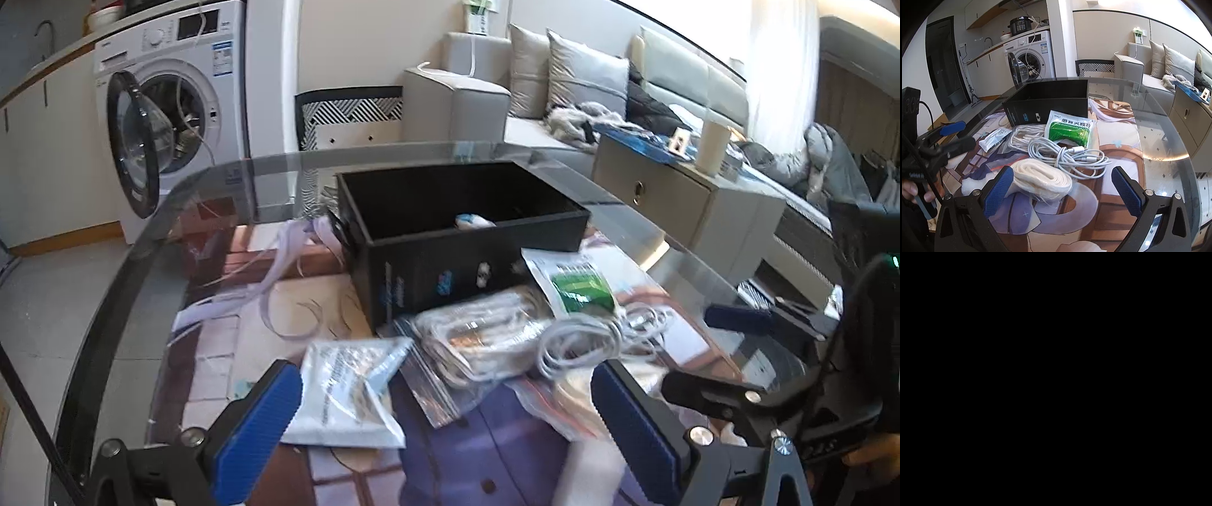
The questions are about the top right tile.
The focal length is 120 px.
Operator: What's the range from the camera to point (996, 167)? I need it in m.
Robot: approximately 0.189 meters
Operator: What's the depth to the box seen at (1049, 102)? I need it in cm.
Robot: approximately 20.6 centimeters
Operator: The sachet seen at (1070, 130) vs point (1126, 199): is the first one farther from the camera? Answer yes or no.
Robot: yes
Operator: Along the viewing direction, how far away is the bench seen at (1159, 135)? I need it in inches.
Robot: approximately 7.9 inches
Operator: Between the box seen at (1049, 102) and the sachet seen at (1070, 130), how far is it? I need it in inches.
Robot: approximately 2.5 inches
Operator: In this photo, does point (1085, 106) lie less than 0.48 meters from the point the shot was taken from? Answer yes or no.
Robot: yes
